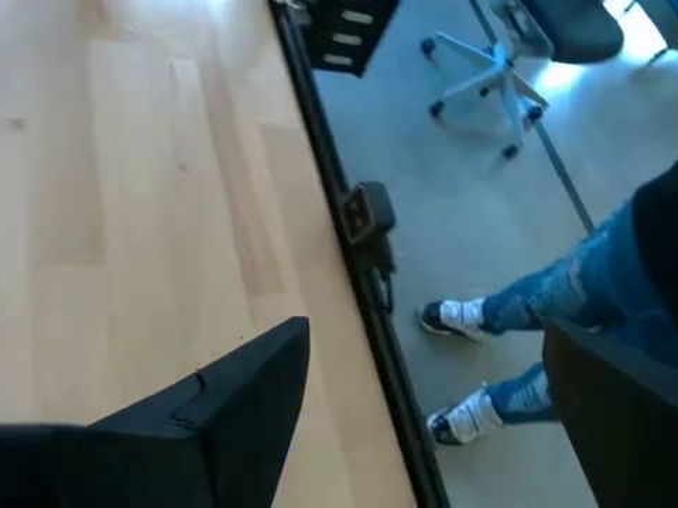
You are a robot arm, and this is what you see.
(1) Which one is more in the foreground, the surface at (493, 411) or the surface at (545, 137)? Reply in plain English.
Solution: The surface at (493, 411) is in front.
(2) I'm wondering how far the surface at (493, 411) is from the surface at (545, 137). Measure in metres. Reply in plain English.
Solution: About 1.53 metres, straight-line.
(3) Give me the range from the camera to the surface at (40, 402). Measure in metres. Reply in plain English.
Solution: 0.30 metres.
